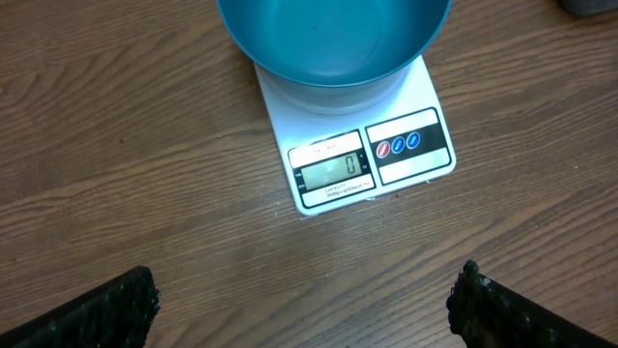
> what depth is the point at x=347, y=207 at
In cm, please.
About 29.6 centimetres
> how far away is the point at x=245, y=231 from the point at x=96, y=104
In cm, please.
About 19.9 centimetres
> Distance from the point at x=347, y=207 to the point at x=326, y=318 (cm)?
About 10.2 centimetres
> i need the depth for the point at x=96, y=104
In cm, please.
About 31.2 centimetres
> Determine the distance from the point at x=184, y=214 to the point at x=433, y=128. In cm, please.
About 24.4 centimetres
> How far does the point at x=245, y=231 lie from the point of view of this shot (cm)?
About 29.4 centimetres
